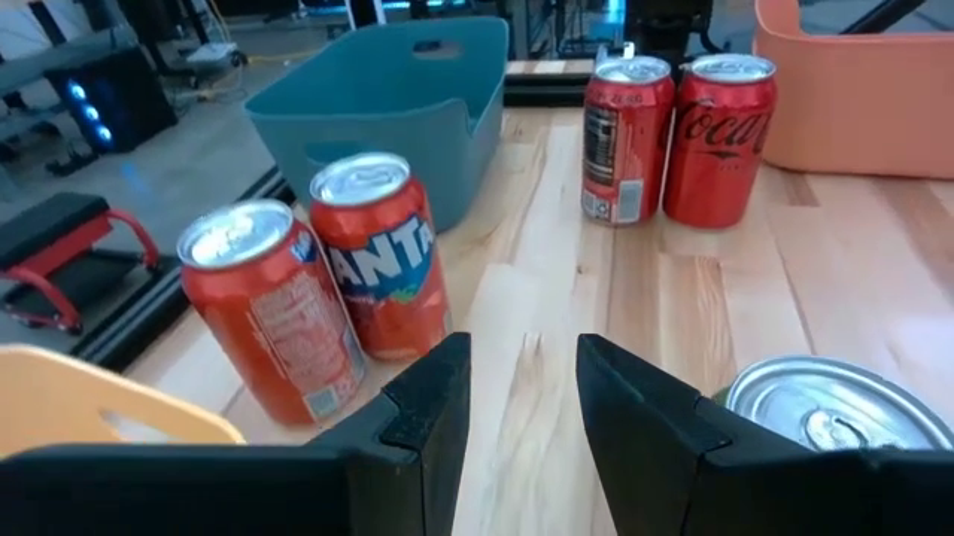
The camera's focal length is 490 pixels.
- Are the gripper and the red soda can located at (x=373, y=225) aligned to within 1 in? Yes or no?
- no
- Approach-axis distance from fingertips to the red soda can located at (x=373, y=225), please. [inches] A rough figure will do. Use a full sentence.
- The forward distance from the fingertips along the tool axis to the red soda can located at (x=373, y=225) is 6 in.
